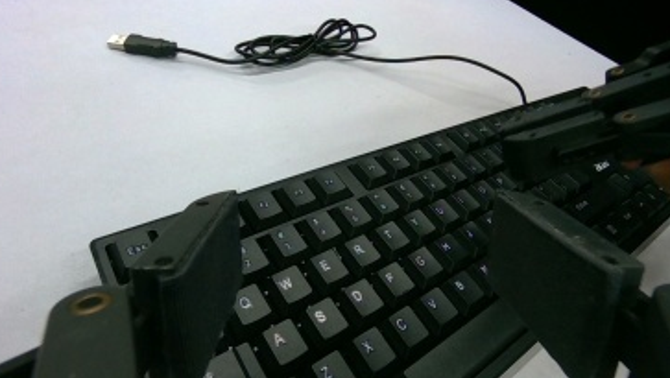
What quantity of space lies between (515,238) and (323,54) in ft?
0.93

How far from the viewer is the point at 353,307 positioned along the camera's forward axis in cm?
16.0

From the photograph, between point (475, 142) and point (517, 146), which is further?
point (475, 142)

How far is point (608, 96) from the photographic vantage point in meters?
0.19

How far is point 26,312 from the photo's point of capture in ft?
0.49

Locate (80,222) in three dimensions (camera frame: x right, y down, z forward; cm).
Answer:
(-11.5, 1.5, 17.9)

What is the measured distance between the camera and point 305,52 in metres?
0.32

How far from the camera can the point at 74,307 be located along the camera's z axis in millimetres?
66

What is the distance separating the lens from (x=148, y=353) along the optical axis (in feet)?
0.22

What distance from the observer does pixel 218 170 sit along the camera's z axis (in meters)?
0.22

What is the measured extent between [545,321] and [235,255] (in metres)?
0.07

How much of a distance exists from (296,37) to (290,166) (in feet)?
0.45

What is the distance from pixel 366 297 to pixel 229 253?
0.08 metres

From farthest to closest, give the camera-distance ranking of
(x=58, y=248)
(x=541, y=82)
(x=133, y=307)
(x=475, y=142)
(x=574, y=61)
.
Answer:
(x=574, y=61), (x=541, y=82), (x=475, y=142), (x=58, y=248), (x=133, y=307)

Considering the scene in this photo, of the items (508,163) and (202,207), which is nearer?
(202,207)

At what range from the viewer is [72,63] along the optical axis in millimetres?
256

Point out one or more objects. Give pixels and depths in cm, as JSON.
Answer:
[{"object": "black keyboard", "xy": [377, 233], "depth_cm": 18.8}]

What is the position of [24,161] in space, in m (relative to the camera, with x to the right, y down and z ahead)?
(-0.152, -0.014, 0.195)
